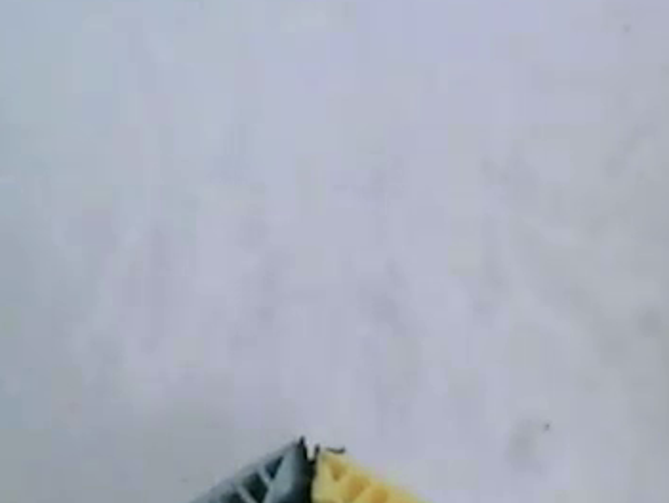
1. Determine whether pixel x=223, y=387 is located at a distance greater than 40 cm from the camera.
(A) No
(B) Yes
(A)
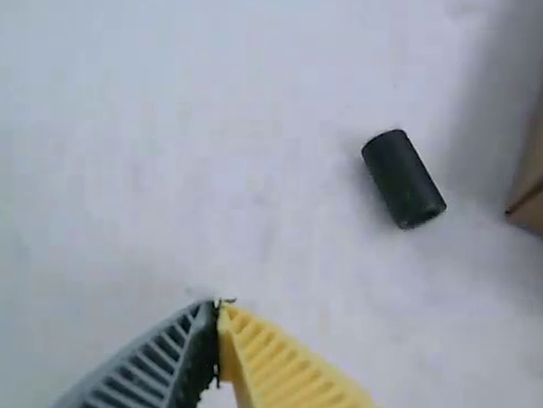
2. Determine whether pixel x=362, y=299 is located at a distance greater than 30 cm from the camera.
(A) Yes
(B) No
(B)
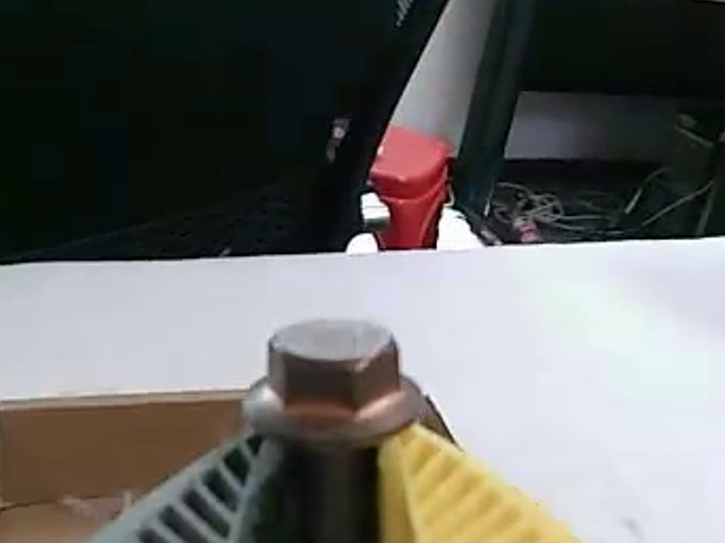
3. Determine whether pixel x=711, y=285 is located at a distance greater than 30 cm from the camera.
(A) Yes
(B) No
(A)
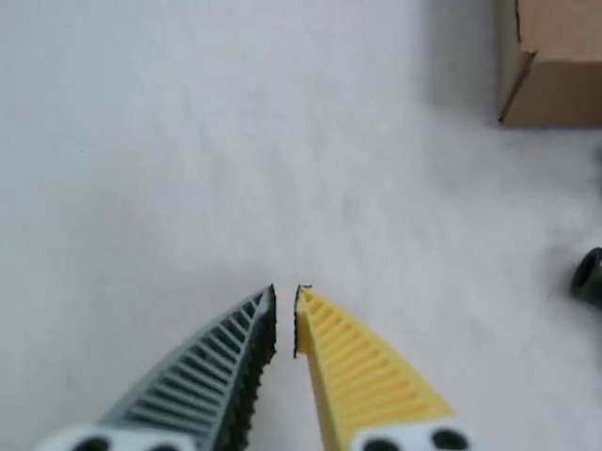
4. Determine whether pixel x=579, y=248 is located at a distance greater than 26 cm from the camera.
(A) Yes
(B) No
(B)
